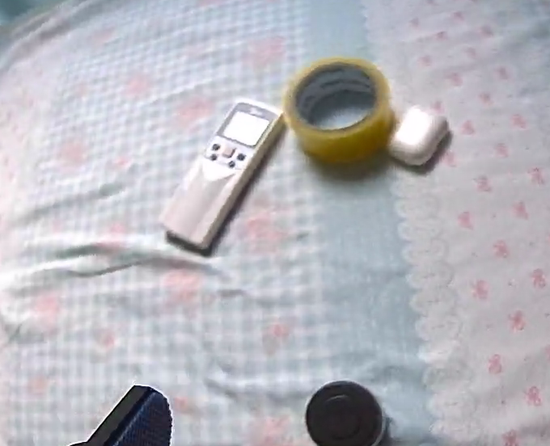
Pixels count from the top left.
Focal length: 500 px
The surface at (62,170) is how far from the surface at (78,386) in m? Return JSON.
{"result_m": 0.262}
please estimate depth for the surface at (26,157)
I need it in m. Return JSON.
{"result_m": 0.608}
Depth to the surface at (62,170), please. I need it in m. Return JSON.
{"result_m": 0.570}
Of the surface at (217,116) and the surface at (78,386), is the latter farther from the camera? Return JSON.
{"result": false}
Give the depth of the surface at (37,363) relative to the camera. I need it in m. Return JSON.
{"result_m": 0.465}
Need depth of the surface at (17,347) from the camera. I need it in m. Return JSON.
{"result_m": 0.480}
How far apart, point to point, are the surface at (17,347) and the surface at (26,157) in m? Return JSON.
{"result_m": 0.255}
